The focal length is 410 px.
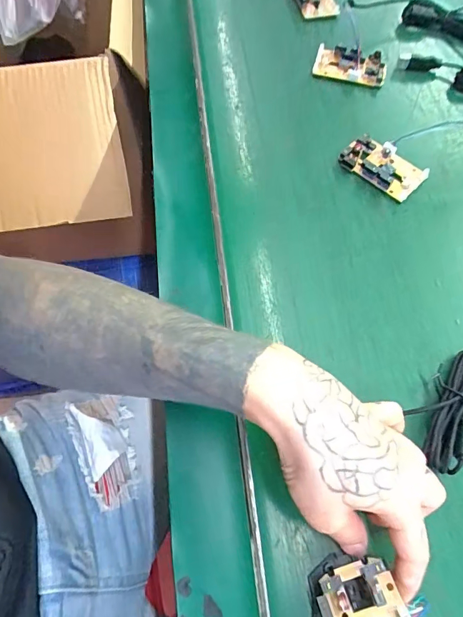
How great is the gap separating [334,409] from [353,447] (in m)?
0.021

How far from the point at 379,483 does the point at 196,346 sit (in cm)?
12.0

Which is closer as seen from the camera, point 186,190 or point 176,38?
point 186,190

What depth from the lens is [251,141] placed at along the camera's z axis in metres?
0.414

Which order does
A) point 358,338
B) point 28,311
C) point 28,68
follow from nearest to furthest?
1. point 28,311
2. point 358,338
3. point 28,68

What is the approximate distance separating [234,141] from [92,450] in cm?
34.6

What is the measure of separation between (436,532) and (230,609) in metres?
0.140

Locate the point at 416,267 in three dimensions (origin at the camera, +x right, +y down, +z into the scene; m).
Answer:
(0.164, -0.036, 0.365)

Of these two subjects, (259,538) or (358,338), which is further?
(358,338)

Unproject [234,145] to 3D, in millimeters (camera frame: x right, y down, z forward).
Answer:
(3, -164, 415)

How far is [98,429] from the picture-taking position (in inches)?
17.10

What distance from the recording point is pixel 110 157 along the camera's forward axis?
1.539ft

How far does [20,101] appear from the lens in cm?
51.7

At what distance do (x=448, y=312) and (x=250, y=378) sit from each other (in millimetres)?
216

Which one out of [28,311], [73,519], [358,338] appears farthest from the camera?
[73,519]

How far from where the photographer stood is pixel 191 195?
40.0 centimetres

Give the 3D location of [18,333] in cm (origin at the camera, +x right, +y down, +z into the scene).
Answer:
(-13.2, 1.5, 25.5)

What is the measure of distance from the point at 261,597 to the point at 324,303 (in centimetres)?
21.1

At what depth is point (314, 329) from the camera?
33.3cm

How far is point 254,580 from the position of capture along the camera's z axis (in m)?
0.261

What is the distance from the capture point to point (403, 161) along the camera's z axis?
0.412 metres

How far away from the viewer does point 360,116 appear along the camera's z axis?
446 millimetres

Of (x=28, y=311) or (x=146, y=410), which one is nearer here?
(x=28, y=311)
